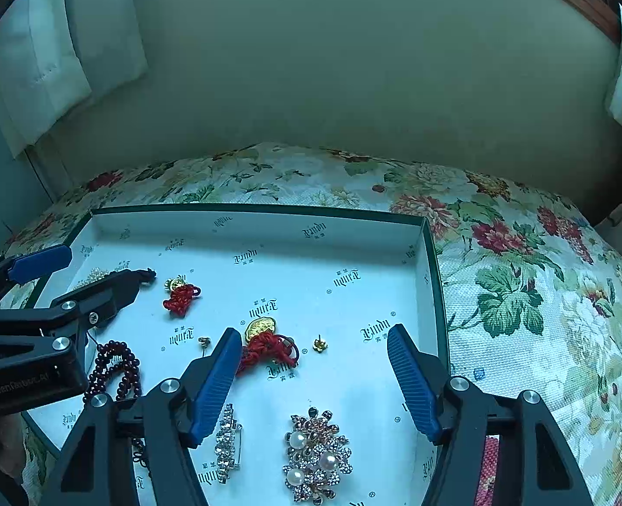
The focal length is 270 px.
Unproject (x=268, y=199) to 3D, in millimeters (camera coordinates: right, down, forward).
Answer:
(-41, -52, 253)

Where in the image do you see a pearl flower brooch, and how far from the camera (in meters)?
[316, 457], 0.095 meters

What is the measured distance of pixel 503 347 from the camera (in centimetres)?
13.6

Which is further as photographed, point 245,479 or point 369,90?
point 369,90

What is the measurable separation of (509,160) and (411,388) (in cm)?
46.0

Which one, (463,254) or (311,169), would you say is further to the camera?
(311,169)

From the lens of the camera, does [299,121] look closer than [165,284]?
No

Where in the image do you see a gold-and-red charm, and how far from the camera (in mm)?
(265, 341), 141 mm

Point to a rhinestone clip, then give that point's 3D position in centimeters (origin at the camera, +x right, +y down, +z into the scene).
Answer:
(225, 443), at (-4.4, 9.6, 10.5)

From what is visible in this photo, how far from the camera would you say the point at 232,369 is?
9.6 cm

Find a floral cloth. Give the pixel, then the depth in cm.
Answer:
(529, 278), 17.0 cm

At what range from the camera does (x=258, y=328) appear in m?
0.154

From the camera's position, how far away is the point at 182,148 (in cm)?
41.6

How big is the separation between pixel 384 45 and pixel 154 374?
435 mm

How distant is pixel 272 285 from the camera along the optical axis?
0.596ft

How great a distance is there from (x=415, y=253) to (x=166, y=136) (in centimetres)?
45.3

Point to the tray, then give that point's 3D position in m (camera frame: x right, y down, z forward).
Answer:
[435,278], at (0.071, 0.014, 0.139)

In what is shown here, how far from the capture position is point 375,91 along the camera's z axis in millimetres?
326

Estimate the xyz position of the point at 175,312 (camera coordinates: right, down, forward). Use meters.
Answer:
(-0.095, 0.040, 0.166)

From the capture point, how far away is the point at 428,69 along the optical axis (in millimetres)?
285

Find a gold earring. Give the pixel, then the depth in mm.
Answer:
[319,345], 150 mm

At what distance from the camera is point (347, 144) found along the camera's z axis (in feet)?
1.298

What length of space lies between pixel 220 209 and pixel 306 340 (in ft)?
0.382
